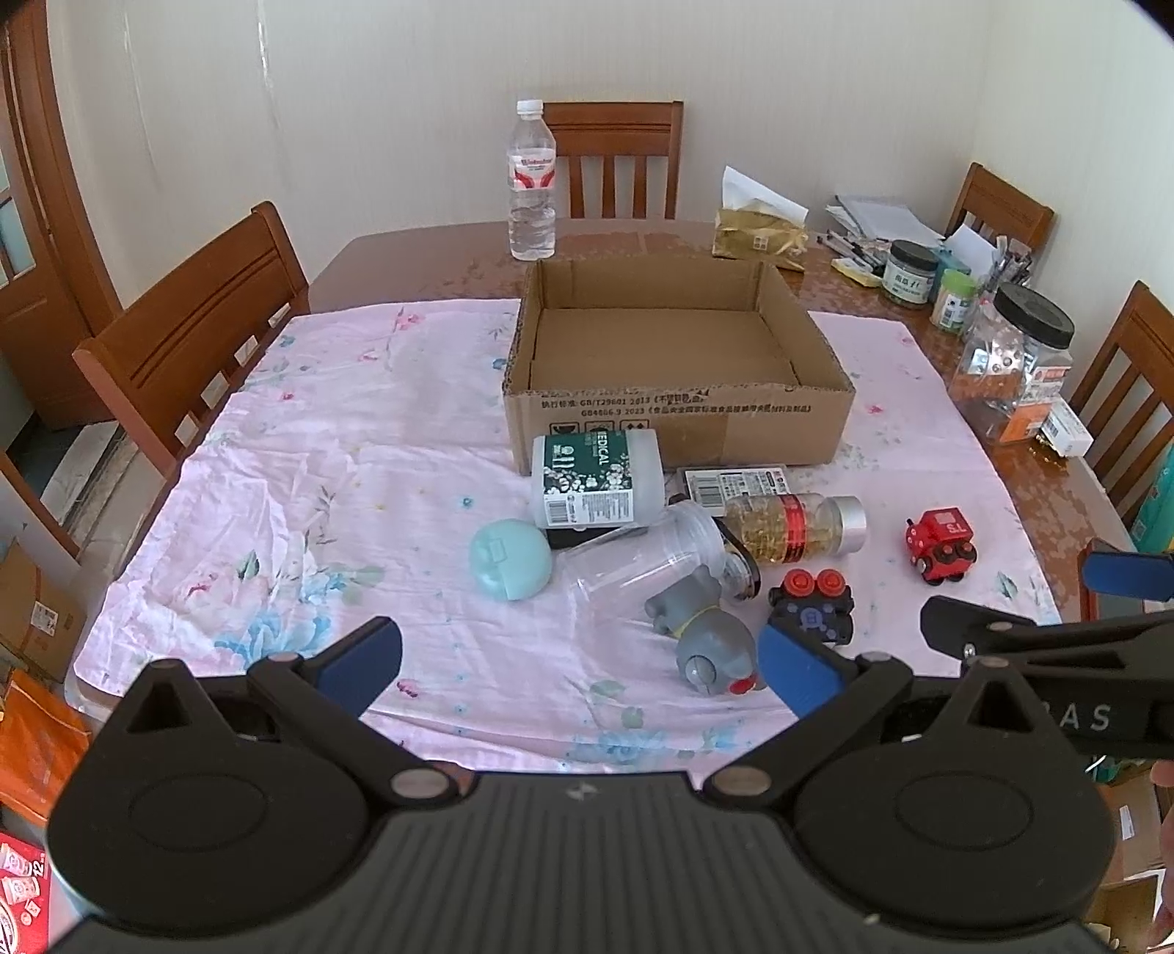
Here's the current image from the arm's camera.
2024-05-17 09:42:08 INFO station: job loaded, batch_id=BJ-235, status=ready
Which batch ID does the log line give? The batch ID in the log line is BJ-235.
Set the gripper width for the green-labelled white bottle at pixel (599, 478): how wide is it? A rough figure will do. About 3 in.
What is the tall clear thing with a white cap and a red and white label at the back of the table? A plastic water bottle
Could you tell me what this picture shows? A black gripper with blue pads faces a dining table covered with a pink floral cloth, where jars, small toys and a cardboard box are laid out.
